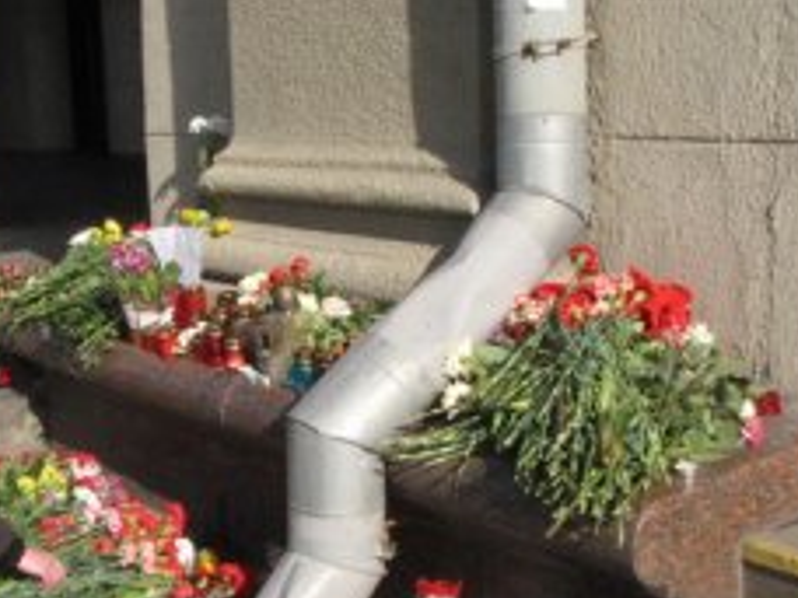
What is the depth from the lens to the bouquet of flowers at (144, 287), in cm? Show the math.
Edges: (141, 232), (141, 329)
Actual size parallel to the image plane ≈ 35.3 cm
Size in pixels = 329 − 232 = 97 px
Focal length ≈ 1390 px
Distance from the camera = focal length × actual size ÷ size in pixels = 1390 × 35.3 ÷ 97 = 505.8 cm
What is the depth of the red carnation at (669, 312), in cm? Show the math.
Edges: (665, 280), (665, 336)
Actual size parallel to the image plane ≈ 14.3 cm
Size in pixels = 336 − 280 = 56 px
Distance from the camera = focal length × actual size ÷ size in pixels = 1390 × 14.3 ÷ 56 = 354.9 cm
